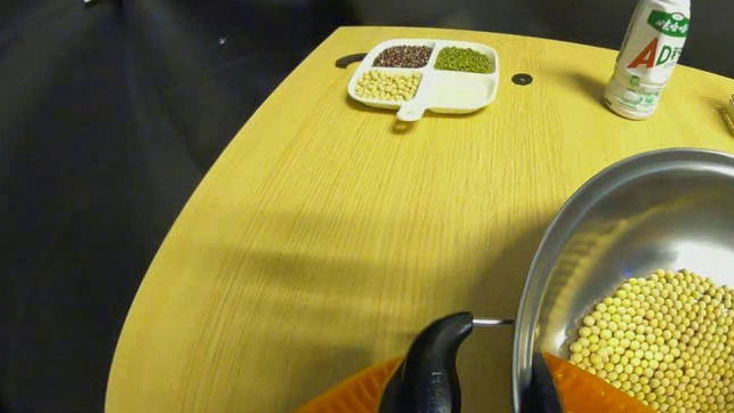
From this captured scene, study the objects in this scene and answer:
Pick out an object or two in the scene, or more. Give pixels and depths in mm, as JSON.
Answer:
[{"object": "divided snack tray", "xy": [425, 78], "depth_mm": 370}, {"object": "bench", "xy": [337, 232], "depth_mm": 271}]

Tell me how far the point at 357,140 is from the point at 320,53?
0.241 metres

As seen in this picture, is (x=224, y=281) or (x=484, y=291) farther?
(x=224, y=281)

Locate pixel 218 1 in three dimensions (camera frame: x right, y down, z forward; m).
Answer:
(-0.306, -0.404, 0.535)

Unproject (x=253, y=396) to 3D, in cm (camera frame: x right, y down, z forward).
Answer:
(-8.0, 13.1, 19.4)

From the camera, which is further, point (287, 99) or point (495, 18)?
point (495, 18)

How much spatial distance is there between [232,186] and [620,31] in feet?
2.183

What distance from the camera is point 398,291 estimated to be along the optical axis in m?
0.231

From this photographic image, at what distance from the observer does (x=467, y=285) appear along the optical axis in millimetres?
226

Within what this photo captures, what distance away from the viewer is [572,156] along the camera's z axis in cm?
29.1

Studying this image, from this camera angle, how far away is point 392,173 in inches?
11.98

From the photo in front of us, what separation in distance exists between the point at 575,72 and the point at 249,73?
1.964 feet

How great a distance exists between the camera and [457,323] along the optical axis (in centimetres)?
13.1

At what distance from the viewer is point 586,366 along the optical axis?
0.506 ft

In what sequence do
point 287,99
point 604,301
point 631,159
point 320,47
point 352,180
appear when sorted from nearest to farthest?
1. point 631,159
2. point 604,301
3. point 352,180
4. point 287,99
5. point 320,47

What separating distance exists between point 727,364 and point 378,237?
0.265m

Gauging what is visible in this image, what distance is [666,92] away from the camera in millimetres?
345

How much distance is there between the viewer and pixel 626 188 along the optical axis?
15.7 centimetres
